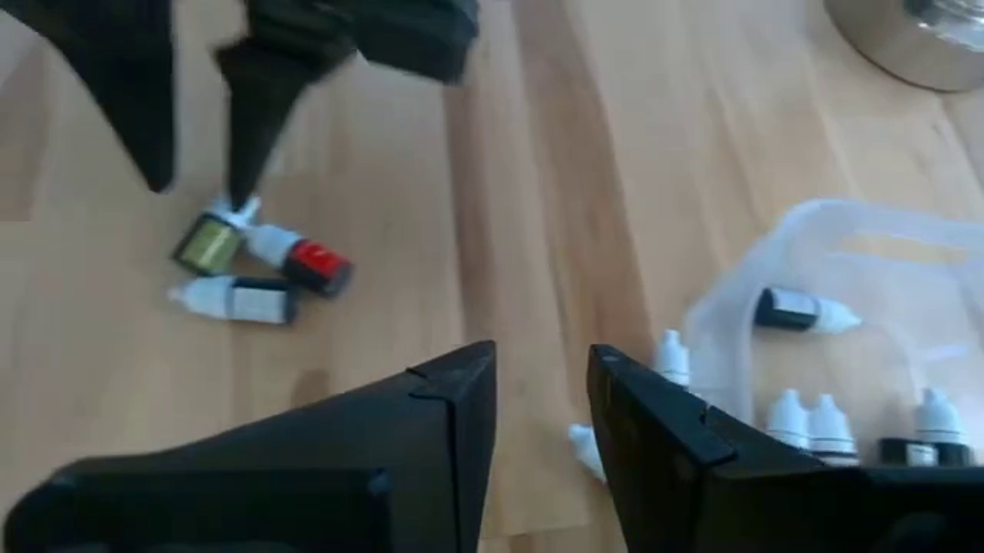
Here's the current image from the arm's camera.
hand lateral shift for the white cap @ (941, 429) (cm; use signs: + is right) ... 18.6
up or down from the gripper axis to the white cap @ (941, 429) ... down
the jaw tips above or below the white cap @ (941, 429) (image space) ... above
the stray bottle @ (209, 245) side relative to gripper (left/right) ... left
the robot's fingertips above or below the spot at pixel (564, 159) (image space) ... below
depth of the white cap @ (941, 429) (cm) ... 22.3
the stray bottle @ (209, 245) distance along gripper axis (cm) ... 9.7
